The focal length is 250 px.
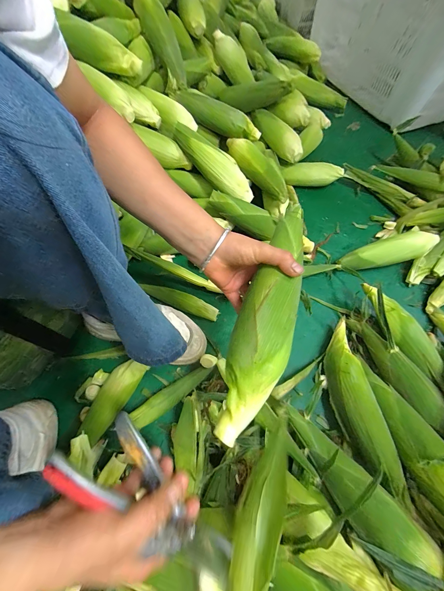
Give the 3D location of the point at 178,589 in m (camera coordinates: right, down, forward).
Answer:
(-0.049, 0.329, 0.285)

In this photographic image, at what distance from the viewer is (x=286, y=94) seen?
0.700m

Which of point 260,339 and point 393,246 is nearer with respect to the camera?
point 260,339

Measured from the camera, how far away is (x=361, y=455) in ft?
1.310

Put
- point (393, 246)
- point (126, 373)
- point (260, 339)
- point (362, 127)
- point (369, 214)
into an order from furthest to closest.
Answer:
point (362, 127)
point (369, 214)
point (393, 246)
point (126, 373)
point (260, 339)

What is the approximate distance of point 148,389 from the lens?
478mm

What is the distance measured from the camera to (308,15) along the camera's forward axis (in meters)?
1.094

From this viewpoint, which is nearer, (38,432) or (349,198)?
(38,432)

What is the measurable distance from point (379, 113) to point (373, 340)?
0.945 metres

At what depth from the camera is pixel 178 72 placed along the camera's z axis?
63.2 cm

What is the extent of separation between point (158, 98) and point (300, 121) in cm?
39.9

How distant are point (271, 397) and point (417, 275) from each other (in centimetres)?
45.5

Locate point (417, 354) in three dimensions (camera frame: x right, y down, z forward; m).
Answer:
(0.367, 0.111, 0.478)

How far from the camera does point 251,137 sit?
2.254 feet

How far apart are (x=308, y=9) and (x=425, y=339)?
1430 millimetres

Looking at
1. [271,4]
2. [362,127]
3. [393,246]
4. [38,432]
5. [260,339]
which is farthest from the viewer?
[271,4]

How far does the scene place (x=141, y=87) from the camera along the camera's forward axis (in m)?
0.622

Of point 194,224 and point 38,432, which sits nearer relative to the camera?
point 194,224

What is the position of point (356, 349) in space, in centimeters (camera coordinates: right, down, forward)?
(28.0, 11.3, 53.0)

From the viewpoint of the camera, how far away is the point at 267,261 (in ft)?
0.986

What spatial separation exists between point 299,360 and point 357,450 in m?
0.170

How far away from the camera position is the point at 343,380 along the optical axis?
1.472ft

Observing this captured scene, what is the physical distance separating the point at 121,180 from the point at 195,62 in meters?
0.616
